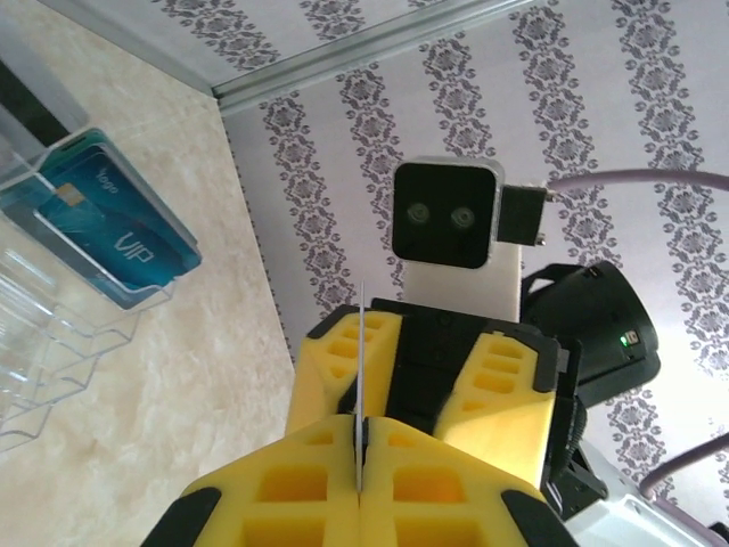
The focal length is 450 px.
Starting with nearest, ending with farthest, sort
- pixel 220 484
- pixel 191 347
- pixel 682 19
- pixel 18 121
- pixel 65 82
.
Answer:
pixel 220 484 → pixel 18 121 → pixel 65 82 → pixel 191 347 → pixel 682 19

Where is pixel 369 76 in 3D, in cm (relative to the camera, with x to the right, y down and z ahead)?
(2.0, -31.1, 69.3)

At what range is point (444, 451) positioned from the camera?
7.4cm

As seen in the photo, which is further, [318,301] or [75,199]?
[318,301]

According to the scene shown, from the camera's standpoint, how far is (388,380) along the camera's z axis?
6.42 inches

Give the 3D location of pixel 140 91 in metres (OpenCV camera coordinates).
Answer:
(-0.228, -0.196, 0.468)

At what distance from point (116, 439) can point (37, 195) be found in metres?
0.20

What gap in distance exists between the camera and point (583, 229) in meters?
0.64

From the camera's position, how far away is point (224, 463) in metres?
0.45

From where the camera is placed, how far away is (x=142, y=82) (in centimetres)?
47.5

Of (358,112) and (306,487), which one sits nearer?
(306,487)

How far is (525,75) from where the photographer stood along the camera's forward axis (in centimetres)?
65.0

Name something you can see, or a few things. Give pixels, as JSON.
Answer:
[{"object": "credit card", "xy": [359, 377]}]

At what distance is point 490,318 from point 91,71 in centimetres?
41.9

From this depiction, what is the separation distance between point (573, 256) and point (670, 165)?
0.598ft

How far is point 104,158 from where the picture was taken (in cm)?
21.3

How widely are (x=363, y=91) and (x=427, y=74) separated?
100 mm

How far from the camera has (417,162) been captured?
180mm
